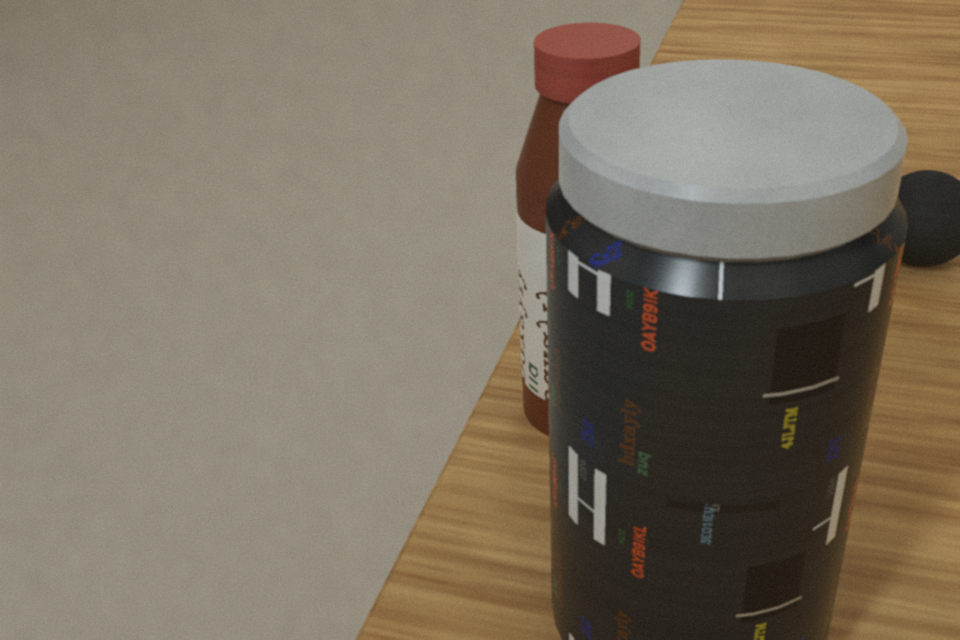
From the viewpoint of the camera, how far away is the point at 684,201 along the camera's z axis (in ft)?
0.624

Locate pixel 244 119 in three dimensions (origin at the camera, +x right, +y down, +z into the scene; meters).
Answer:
(-0.571, -0.486, 2.612)

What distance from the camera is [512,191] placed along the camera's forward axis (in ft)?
7.294

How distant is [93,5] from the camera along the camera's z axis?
346.1cm

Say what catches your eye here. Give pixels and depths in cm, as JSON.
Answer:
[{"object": "jar", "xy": [714, 345], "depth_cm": 20.1}]

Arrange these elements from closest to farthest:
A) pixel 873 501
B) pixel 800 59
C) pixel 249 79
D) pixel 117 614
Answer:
pixel 873 501 < pixel 800 59 < pixel 117 614 < pixel 249 79

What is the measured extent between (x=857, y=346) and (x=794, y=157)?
1.59 inches

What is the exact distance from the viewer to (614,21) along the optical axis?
10.127 ft

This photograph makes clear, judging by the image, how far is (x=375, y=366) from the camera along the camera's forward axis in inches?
68.13

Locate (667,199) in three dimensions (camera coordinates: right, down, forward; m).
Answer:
(0.033, -0.021, 0.191)

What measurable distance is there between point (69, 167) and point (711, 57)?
208.1 cm

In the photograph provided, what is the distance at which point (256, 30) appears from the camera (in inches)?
124.89

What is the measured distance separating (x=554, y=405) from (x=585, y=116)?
6.6cm

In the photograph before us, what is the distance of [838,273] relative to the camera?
0.649 ft

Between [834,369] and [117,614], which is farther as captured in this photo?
[117,614]

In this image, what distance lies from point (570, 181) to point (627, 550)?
0.277ft

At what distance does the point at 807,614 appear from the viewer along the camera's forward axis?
251mm

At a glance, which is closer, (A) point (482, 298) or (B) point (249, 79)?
(A) point (482, 298)
